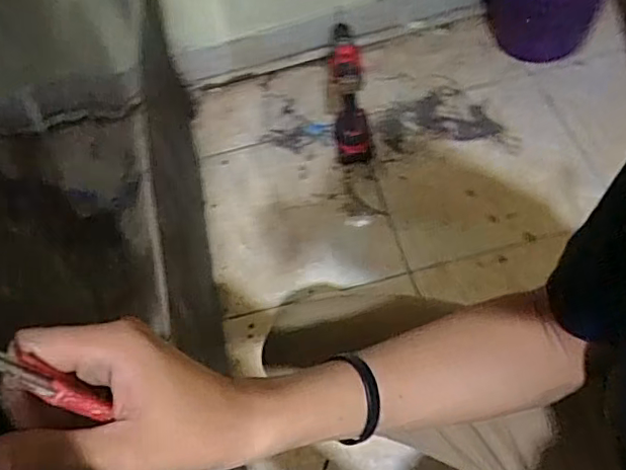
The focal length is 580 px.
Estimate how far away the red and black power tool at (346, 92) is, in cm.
117.2
